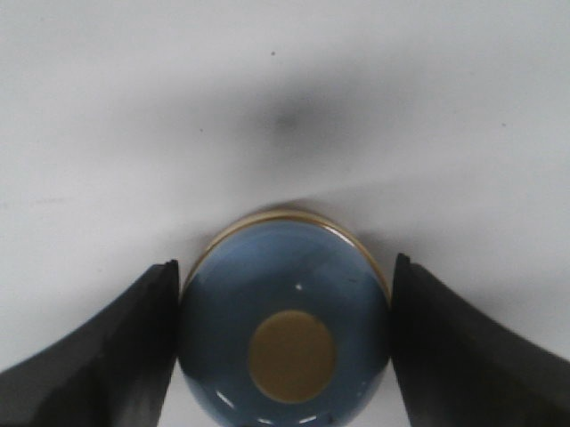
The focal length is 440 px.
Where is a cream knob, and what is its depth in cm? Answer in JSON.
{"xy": [291, 355], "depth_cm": 10.1}
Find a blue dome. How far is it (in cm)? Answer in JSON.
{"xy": [287, 294], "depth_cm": 10.2}
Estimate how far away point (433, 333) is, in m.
0.092
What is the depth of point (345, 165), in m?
0.155
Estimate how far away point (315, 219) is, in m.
0.152
